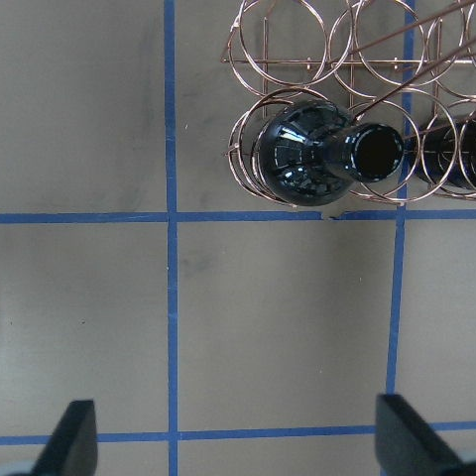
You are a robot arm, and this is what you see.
Need depth of the bottle at (311, 149) from the camera. Answer in cm. -> Its depth is about 27.8 centimeters.
how much up/down does the arm need to go, in the tool frame, to face the bottle at (311, 149) straight on
Answer in cm. -> Should be 10.1 centimeters up.
need to line the fingers up with the bottle at (311, 149), which way, left or right? -> Easy: right.
